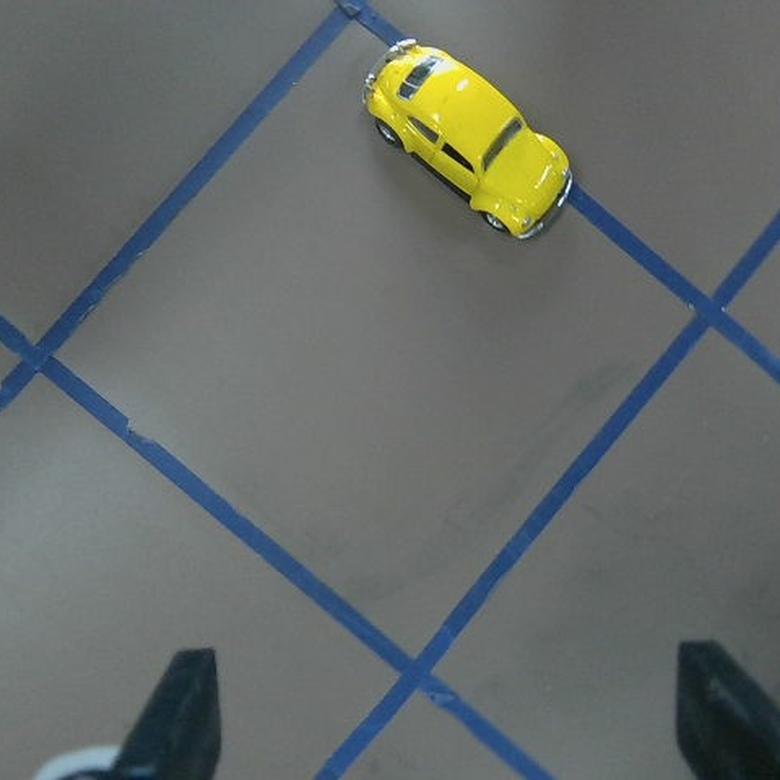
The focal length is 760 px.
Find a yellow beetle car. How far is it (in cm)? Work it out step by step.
Location: (436, 109)
Edges: (377, 62), (557, 209)
Apparent size = sqrt((557 - 377)^2 + (209 - 62)^2) = 232 px
True size: about 11.7 cm
Depth = focal length * true size / apparent size = 760 * 11.7 / 232 = 38.3 cm
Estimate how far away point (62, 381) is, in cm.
37.4
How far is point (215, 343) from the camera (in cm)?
37.9
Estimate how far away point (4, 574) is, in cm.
37.0
